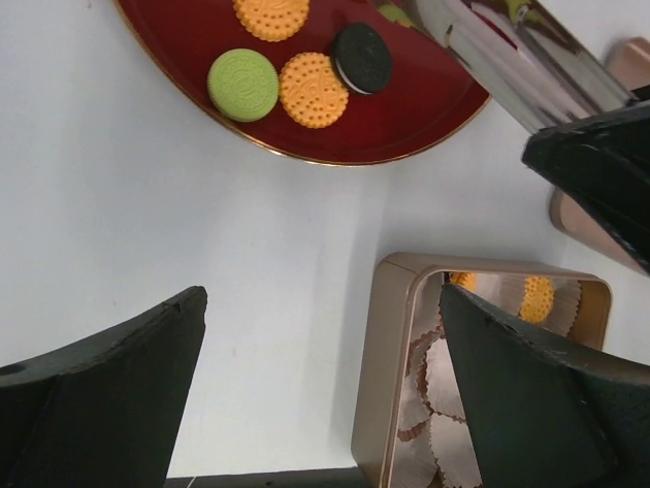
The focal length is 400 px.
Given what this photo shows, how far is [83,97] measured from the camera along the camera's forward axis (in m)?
0.238

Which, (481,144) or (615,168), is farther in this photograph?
(481,144)

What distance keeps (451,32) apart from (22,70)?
0.762 feet

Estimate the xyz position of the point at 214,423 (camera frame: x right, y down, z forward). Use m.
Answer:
(-0.080, 0.129, 0.287)

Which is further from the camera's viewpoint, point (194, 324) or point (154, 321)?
point (194, 324)

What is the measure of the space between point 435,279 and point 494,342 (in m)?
0.212

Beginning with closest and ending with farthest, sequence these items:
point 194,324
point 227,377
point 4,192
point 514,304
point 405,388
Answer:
point 194,324, point 4,192, point 227,377, point 405,388, point 514,304

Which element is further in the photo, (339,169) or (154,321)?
(339,169)

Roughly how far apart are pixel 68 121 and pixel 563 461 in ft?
0.915

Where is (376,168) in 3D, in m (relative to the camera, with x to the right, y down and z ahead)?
(0.038, -0.056, 0.301)

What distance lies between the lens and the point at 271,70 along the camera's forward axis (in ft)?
0.846

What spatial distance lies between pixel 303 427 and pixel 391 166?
0.211 m

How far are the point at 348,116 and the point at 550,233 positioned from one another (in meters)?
0.218

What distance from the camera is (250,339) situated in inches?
11.31

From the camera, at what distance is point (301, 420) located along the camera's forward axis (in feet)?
1.010

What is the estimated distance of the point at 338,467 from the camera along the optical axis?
323 mm

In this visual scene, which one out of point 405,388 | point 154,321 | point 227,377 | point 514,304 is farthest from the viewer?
point 514,304

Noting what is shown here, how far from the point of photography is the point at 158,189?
25.6 centimetres

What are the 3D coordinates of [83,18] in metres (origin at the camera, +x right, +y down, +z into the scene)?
(-0.140, -0.131, 0.233)

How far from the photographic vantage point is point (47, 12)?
22.8 cm

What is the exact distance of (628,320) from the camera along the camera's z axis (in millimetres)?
407

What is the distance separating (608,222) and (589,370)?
98 mm

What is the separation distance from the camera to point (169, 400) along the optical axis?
0.378 feet
